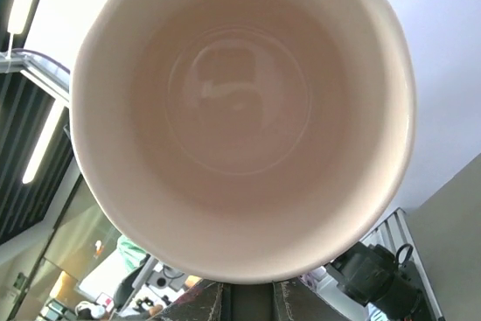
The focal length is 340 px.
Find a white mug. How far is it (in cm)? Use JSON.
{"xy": [242, 124], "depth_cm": 13.2}
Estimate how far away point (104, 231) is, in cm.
392.1
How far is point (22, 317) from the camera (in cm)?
390.4
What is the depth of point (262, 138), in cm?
13.3
